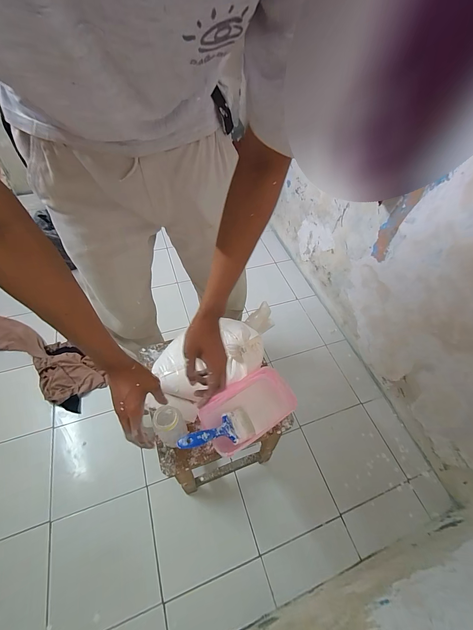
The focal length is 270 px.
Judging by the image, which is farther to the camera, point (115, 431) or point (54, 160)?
point (115, 431)

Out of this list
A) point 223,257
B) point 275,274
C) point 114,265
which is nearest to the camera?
point 223,257

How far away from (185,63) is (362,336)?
47.61 inches

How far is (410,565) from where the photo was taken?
702 mm

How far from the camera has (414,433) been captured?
1069mm

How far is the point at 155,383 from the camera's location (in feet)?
1.599

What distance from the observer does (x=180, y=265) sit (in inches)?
60.83

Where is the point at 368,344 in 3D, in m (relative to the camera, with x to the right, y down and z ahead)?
(0.587, 0.130, 1.184)

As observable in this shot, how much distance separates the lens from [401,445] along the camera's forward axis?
1.068 m

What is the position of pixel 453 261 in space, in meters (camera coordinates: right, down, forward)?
(0.634, -0.158, 0.779)

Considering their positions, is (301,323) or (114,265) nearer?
(114,265)

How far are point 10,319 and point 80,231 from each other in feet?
3.592

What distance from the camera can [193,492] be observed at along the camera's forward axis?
3.025 ft

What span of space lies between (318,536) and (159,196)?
1.110m

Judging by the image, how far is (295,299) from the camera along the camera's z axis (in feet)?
4.931

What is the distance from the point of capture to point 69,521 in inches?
34.06

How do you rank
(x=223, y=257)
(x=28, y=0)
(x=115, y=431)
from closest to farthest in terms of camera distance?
(x=28, y=0), (x=223, y=257), (x=115, y=431)

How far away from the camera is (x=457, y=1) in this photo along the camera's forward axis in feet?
2.029

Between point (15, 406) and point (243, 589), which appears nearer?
point (243, 589)

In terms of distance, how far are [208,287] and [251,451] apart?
664 millimetres

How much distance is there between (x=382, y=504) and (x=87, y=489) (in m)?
1.045

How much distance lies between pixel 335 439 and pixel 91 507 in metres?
0.919

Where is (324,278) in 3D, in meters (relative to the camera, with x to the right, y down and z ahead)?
(0.462, -0.191, 1.410)
